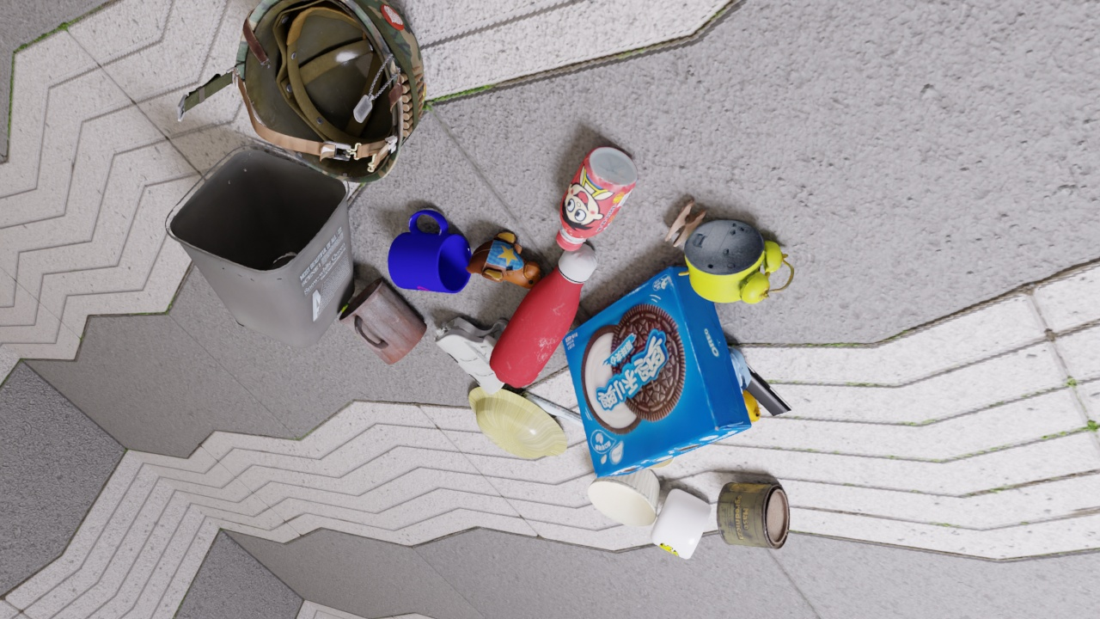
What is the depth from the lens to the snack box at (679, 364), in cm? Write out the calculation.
Edges: (634, 289), (683, 453)
Physical size parallel to the image plane ≈ 20.9 cm
Apparent size = √((683 - 634)² + (453 - 289)²) = 171 px
Focal length ≈ 790 px
Depth = focal length × physical size / apparent size = 790 × 20.9 / 171 = 96.6 cm
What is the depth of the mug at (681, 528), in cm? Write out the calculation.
Edges: (694, 495), (668, 552)
Physical size parallel to the image plane ≈ 9.8 cm
Apparent size = √((694 - 668)² + (552 - 495)²) = 63 px
Depth = focal length × physical size / apparent size = 790 × 9.8 / 63 = 122.9 cm
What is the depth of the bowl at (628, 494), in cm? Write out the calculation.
Edges: (587, 492), (659, 492)
Physical size parallel to the image plane ≈ 11.6 cm
Apparent size = 659 - 587 = 72 px
Depth = focal length × physical size / apparent size = 790 × 11.6 / 72 = 127.3 cm
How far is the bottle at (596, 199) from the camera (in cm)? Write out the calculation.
Edges: (623, 151), (564, 250)
Physical size parallel to the image plane ≈ 12.9 cm
Apparent size = √((623 - 564)² + (250 - 151)²) = 115 px
Depth = focal length × physical size / apparent size = 790 × 12.9 / 115 = 88.6 cm
